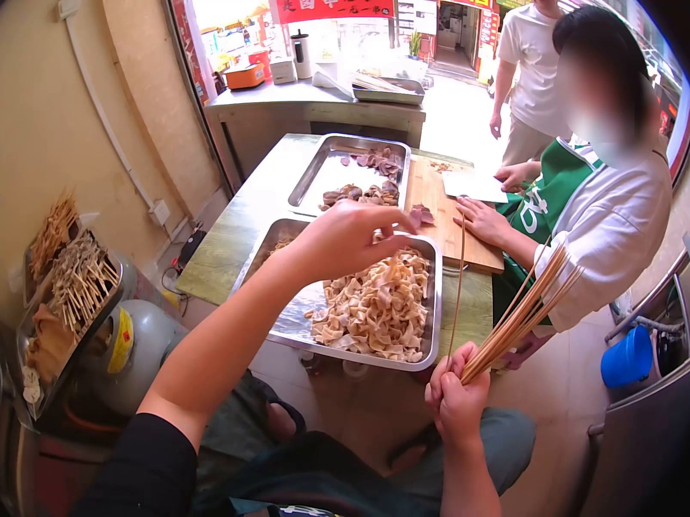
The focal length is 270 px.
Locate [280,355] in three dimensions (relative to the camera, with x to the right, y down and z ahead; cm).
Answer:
(-23.0, 35.5, 90.1)

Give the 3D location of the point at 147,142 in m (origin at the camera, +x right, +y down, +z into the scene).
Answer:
(-0.773, -0.466, 0.762)

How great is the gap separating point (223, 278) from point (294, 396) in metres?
0.572

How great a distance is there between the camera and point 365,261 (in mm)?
284

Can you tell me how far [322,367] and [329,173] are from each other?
2.080ft

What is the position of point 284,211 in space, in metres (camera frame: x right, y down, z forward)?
(-0.134, -0.105, 0.573)

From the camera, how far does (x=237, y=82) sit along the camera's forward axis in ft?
3.013

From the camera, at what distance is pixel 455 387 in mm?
265

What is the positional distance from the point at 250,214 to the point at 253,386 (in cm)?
38.9

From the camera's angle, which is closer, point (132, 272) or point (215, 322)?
point (215, 322)

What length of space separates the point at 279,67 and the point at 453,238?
1.025 m

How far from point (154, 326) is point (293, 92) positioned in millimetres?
950

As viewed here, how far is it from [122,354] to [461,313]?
0.654 meters

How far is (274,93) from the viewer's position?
2.928 feet

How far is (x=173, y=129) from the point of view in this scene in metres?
0.850

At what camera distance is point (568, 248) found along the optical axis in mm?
353

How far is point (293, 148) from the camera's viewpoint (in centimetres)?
75.0

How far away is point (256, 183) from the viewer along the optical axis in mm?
659

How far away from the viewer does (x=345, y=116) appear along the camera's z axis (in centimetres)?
86.3
